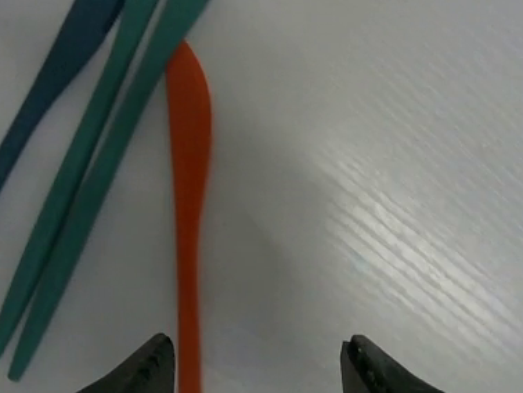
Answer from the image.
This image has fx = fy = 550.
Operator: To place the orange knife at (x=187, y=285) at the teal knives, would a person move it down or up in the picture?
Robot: Up.
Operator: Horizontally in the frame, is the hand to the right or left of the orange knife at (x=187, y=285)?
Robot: Right.
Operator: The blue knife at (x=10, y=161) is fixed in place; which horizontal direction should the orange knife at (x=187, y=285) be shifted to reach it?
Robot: Left.
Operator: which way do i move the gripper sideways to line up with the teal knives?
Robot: Left.
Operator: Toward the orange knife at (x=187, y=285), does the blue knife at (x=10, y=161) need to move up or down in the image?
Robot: Down.
